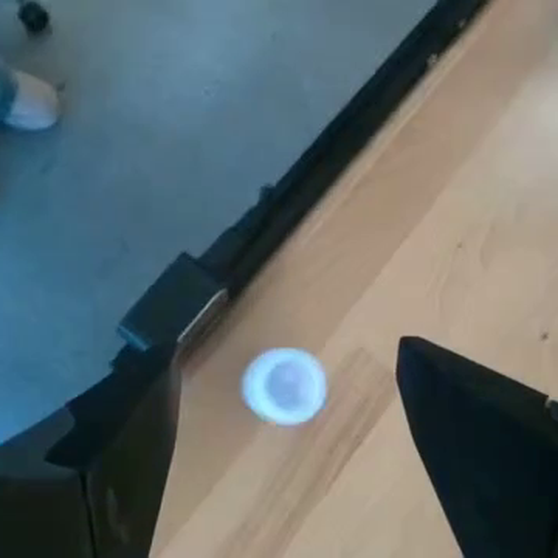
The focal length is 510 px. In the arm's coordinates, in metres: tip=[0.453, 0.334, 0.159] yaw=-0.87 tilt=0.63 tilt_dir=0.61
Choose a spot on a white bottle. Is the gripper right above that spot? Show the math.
White bottle: at (284, 385)
Spot straight below the gripper: (262, 389)
Gap right in the image ~ 0.009 m
Gap up in the image ~ 0.001 m
Image right, in the arm's axes = (cos(yaw), sin(yaw)) = (cos(-0.87), sin(-0.87)) = (0.645, -0.764)
Image up, in the arm's axes = (-sin(yaw), cos(yaw)) = (0.764, 0.645)
Move = gap right * image right + gap up * image up = 0.009 * (0.645, -0.764) + 0.001 * (0.764, 0.645) = (0.007, -0.006) m
New position = tip + move = (0.453, 0.334) + (0.007, -0.006) = (0.460, 0.328) m
Length of the move = sqrt(0.007**2 + (-0.006)**2) = 0.009 m
Lined up (within 0.02 m)? 0.009 < 0.02, so yes
